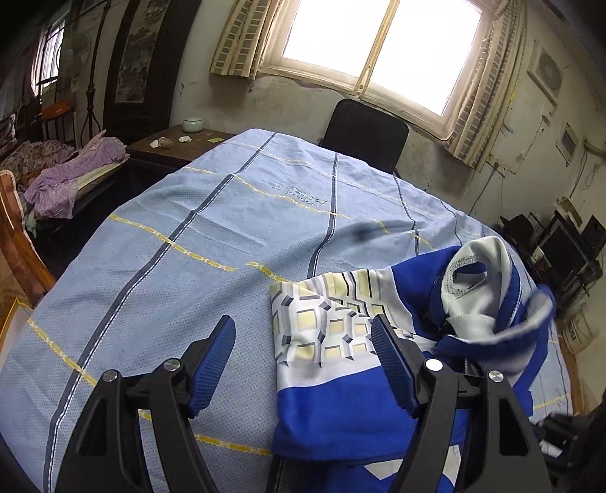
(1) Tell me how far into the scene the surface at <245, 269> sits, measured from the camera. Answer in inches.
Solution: 8.4 inches.
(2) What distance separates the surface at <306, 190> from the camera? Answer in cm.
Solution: 37.1 centimetres.
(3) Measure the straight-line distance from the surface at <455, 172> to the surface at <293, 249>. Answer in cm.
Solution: 139.2 centimetres.
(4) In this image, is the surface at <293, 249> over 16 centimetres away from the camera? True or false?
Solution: True.
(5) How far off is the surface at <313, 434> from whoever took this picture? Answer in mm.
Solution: 114 millimetres.
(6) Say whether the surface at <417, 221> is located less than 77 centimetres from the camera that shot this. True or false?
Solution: True.
